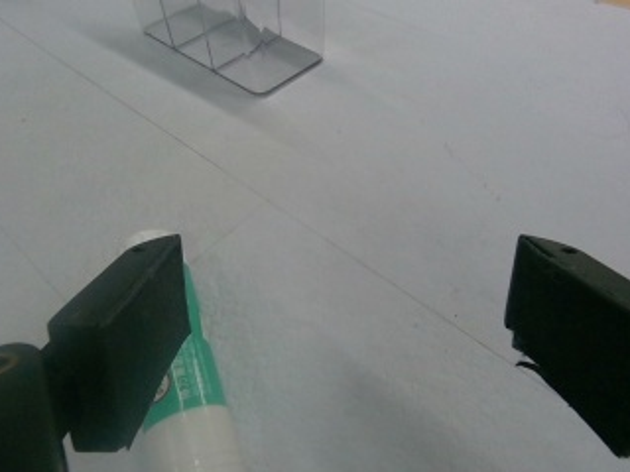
Input: How far is the spot at pixel (467, 122) from me, looking through this camera?
Output: 0.235 meters
Input: What is the distance between the spot at pixel (377, 280) and the spot at pixel (34, 140), measured point to point?
Output: 0.201 meters
Input: Can you tell how far the spot at pixel (113, 30) is from the camera?
Output: 0.304 meters
Input: What depth does the camera see the spot at pixel (377, 280) at?
Output: 0.176 meters
Input: What's the straight distance from the spot at pixel (404, 42) over to the spot at pixel (467, 122)?
Output: 0.088 meters
